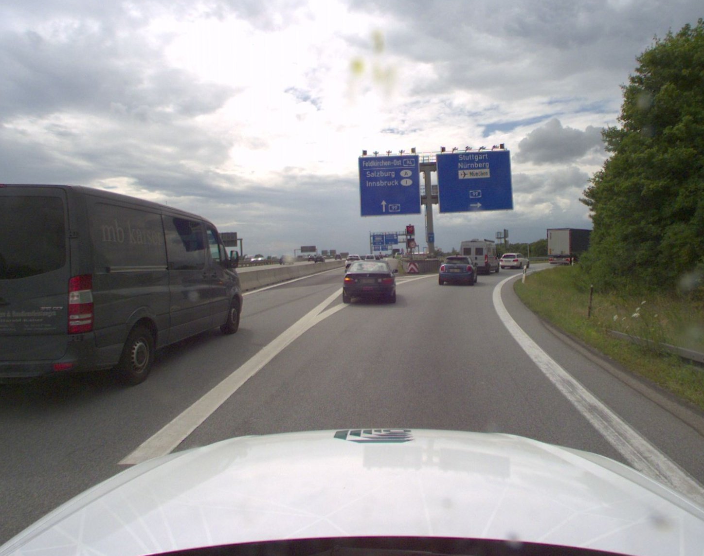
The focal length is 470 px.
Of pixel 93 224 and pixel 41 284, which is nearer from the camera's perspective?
pixel 41 284

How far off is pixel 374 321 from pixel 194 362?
468 centimetres

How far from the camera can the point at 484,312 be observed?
12.1 meters

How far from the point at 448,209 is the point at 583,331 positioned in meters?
36.8

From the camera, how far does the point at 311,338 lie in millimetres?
8725

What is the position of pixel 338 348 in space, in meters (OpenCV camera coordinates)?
(-0.20, 1.12, 7.79)

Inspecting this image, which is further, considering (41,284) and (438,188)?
(438,188)

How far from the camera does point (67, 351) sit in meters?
4.63

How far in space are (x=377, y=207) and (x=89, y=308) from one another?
4045 cm

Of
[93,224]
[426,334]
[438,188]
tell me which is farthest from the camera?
[438,188]

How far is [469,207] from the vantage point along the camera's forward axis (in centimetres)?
4390

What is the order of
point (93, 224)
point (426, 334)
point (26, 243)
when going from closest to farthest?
point (26, 243) < point (93, 224) < point (426, 334)

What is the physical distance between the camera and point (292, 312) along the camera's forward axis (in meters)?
12.9

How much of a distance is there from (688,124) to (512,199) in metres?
30.7

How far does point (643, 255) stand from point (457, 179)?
3013 cm

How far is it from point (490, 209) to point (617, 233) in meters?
28.1

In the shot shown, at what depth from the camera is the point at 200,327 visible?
787 centimetres

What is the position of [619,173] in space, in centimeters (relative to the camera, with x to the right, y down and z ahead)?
(988, -379, 1687)

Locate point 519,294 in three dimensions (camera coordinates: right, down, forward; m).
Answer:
(6.12, 0.57, 16.96)

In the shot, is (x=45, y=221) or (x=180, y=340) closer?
(x=45, y=221)

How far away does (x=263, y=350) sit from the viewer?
770 centimetres

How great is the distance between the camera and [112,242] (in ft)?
17.4

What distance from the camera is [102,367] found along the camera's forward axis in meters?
5.19
